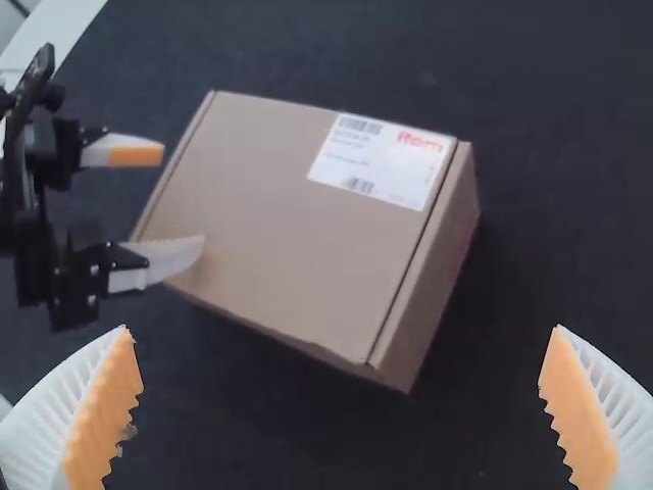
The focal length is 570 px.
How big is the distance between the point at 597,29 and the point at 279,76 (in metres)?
0.284

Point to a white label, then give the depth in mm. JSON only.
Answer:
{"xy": [377, 157], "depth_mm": 290}

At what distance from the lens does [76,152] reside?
29.8 centimetres

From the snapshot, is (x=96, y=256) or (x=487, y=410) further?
(x=487, y=410)

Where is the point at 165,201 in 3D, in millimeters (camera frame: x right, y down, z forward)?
(-102, -34, 329)

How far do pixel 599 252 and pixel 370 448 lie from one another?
0.191m

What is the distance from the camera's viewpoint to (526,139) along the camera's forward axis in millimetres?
373

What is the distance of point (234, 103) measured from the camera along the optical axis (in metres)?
0.339

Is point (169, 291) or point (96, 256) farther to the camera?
point (169, 291)

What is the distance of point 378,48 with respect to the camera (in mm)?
444

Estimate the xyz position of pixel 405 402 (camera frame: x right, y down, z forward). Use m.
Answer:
(0.043, 0.088, 0.331)

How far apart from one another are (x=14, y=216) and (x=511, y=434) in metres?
0.297

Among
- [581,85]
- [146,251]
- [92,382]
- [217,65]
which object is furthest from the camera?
[217,65]

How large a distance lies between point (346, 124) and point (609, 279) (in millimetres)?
191

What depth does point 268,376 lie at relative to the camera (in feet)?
1.193

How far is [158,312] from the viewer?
408 mm

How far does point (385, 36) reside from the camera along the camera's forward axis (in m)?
0.448

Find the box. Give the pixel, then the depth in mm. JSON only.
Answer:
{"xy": [307, 226], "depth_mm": 287}

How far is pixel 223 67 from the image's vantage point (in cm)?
49.1
